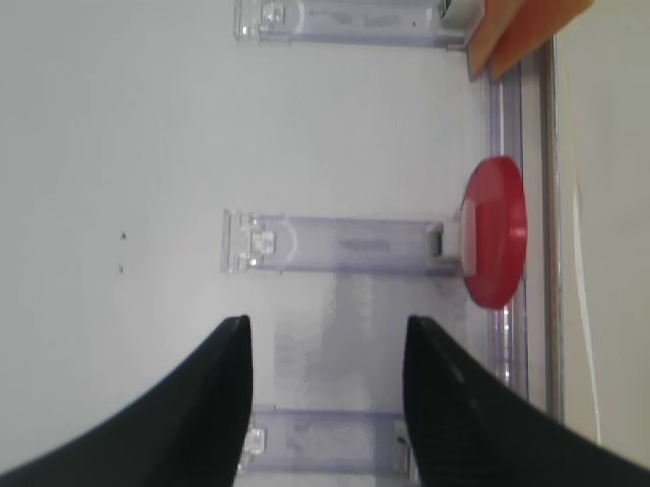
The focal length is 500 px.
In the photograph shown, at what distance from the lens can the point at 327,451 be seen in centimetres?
29.5

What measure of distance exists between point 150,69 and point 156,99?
21 mm

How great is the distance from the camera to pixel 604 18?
34.1cm

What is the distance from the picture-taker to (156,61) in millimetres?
326

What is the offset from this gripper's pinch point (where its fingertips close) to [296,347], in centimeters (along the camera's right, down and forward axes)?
(-1.9, 4.9, 18.1)

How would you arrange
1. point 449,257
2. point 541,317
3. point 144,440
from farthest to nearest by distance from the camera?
point 541,317
point 449,257
point 144,440

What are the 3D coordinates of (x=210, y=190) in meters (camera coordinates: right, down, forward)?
(-0.073, -0.019, 0.314)

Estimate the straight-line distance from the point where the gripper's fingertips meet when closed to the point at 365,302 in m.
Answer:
0.190

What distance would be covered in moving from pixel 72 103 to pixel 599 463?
339 millimetres

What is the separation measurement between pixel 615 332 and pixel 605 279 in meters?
0.033

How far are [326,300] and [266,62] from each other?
0.160 metres

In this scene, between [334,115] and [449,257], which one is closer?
[449,257]

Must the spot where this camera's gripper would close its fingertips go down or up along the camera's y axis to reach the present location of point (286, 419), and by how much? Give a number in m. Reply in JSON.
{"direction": "down", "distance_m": 0.090}

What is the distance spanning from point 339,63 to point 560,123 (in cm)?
15.0

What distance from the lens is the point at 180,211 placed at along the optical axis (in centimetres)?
31.2

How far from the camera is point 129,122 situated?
0.319 m

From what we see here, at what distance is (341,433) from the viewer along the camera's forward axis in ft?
0.973

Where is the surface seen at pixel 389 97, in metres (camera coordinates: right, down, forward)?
(0.042, -0.081, 0.328)

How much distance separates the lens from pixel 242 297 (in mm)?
305

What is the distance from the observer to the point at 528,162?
0.321m

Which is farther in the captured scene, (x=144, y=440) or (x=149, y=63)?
(x=149, y=63)

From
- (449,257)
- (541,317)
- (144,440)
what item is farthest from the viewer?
(541,317)

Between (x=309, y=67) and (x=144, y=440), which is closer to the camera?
(x=144, y=440)

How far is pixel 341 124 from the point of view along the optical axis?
324 mm

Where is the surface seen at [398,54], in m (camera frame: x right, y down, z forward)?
(0.048, -0.111, 0.333)

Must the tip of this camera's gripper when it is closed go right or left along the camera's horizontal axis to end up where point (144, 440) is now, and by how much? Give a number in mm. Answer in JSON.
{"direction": "left", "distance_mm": 25}

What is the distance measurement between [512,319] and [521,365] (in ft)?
0.094
